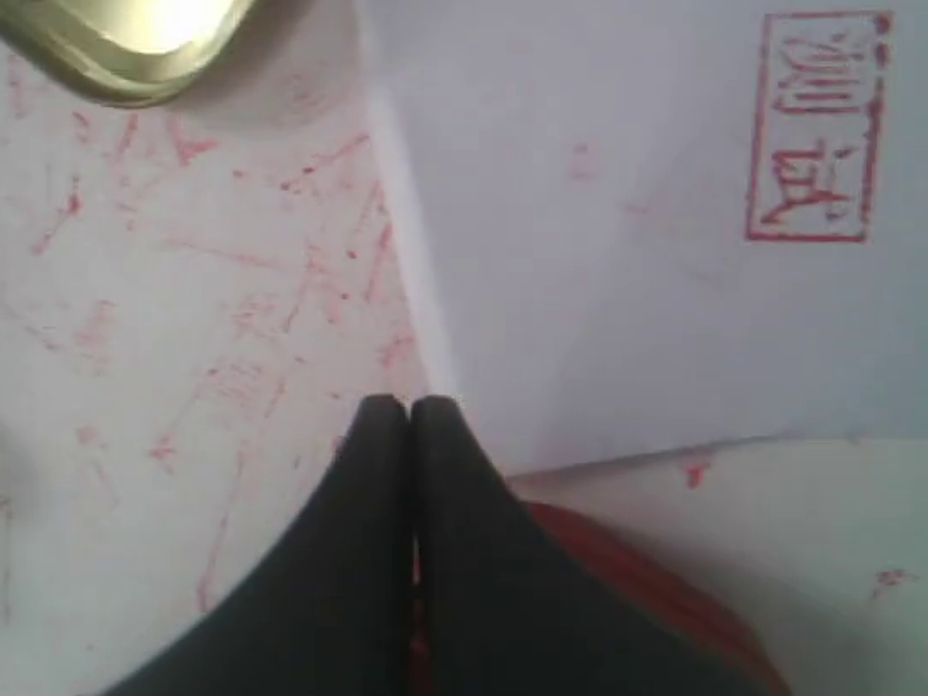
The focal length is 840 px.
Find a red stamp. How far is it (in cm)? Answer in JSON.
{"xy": [823, 60], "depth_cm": 15.2}
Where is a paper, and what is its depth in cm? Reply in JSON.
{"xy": [656, 119], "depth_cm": 15.9}
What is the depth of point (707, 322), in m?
0.161
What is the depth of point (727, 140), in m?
0.157
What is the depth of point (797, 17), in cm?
15.2
